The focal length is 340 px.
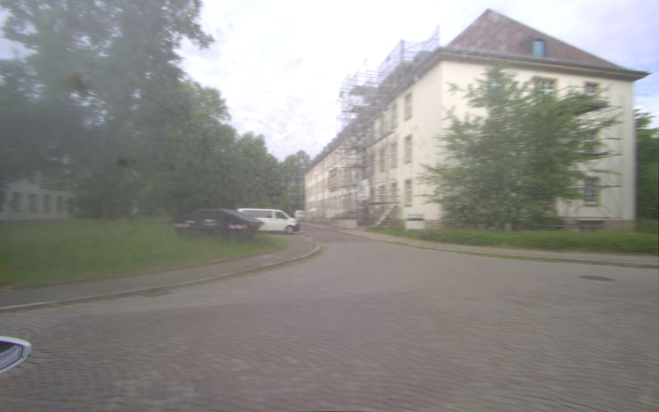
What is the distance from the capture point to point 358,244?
1763cm

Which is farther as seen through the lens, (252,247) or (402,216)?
(402,216)

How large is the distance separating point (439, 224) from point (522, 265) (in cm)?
1297

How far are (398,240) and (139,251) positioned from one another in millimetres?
13997

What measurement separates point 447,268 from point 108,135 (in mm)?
25680

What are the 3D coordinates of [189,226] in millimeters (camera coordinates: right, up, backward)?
(-5665, -541, -13624)

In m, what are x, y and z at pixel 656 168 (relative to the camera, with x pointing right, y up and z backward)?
(34.32, 4.43, -35.37)

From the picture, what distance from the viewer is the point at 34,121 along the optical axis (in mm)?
23753

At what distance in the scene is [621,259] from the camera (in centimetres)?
1173

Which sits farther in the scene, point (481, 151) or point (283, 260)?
point (481, 151)

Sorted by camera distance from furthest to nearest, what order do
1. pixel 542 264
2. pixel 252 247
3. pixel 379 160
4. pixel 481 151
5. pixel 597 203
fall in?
pixel 379 160 → pixel 597 203 → pixel 481 151 → pixel 252 247 → pixel 542 264

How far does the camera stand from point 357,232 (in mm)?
28460

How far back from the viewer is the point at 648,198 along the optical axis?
36.3m

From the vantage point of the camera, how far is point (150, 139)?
2627 centimetres

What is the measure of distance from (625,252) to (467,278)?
9.14 metres

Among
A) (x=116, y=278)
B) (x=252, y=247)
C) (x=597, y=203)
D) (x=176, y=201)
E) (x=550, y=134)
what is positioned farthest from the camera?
(x=176, y=201)

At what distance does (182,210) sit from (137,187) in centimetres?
1544

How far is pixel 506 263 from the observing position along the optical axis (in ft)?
36.3

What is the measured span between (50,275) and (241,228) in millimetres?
6305

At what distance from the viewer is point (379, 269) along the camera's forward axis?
9.38 meters

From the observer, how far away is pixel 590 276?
27.9 ft

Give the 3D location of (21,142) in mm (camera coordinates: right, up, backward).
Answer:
(-23227, 5023, -25390)

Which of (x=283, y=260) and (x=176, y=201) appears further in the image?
(x=176, y=201)
